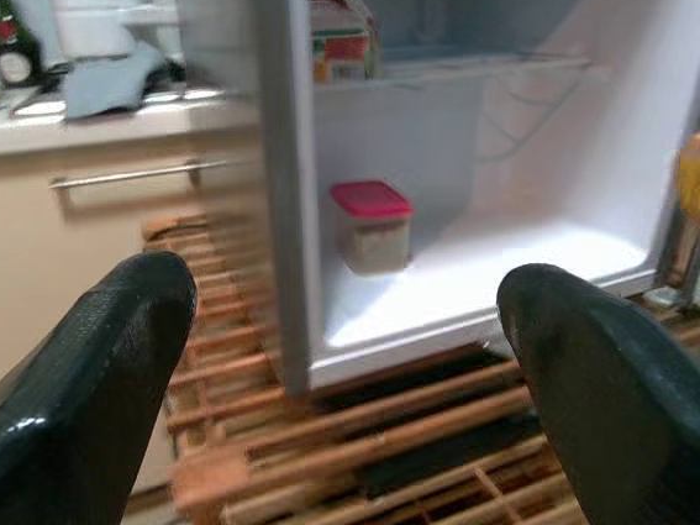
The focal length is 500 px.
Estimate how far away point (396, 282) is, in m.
0.485
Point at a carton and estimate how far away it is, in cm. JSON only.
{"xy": [338, 32], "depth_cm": 42.1}
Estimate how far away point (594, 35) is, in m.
0.496
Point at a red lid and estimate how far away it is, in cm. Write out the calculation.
Position in the image: (372, 198)
Endpoints: (333, 199), (406, 199)
Size in the image = 406 - 333 = 73 px
Real size ≈ 7.2 cm
Distance from the camera = focal length * real size / size in the image = 500 * 7.2 / 73 = 49.3 cm
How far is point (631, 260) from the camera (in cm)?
49.7
